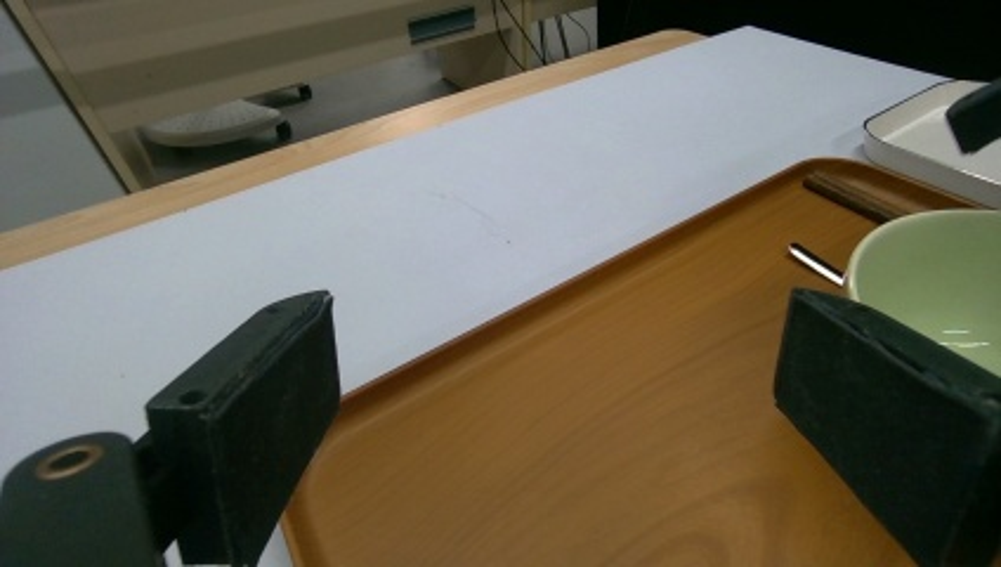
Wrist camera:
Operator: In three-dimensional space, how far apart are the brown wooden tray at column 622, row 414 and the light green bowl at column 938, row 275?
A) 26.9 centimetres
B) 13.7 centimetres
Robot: B)
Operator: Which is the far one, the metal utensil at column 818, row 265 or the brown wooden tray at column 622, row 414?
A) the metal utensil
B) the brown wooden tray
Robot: A)
